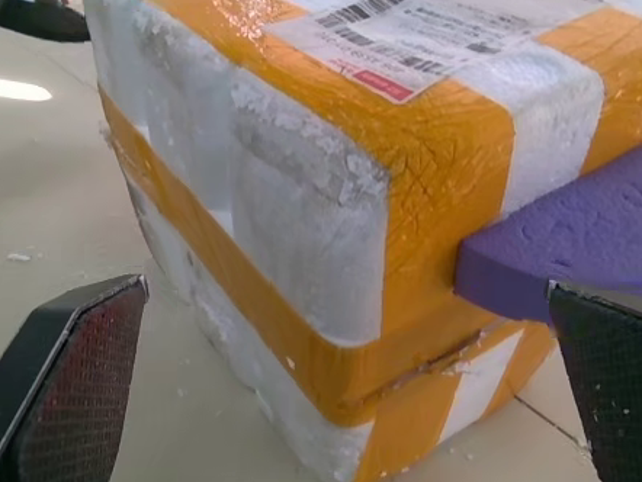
The range from the camera to the spot at pixel column 238, row 80 is 163 mm.
The depth at the spot at pixel column 387, row 3 is 196 mm.
Measured from the camera, the farther of the spot at pixel column 424, row 161 and the spot at pixel column 337, row 401 is the spot at pixel column 337, row 401.
The range from the camera to the spot at pixel column 580, row 58 is 168 mm.
